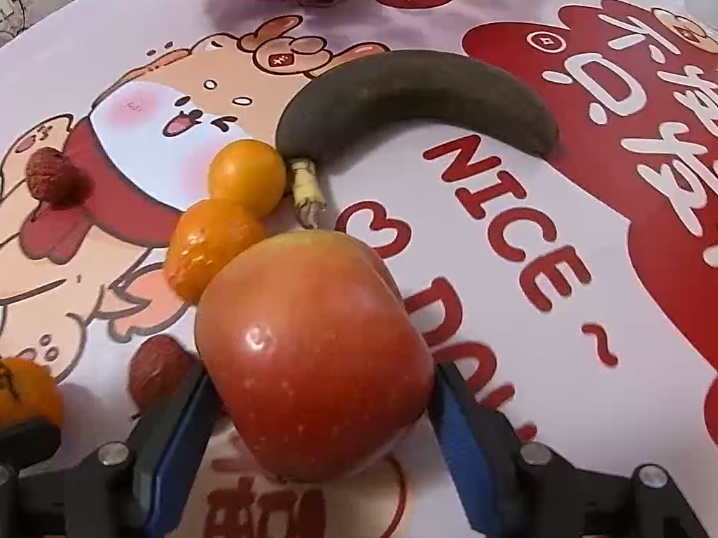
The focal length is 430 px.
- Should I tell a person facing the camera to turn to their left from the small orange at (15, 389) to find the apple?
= yes
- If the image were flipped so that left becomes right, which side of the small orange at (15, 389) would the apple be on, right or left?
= left
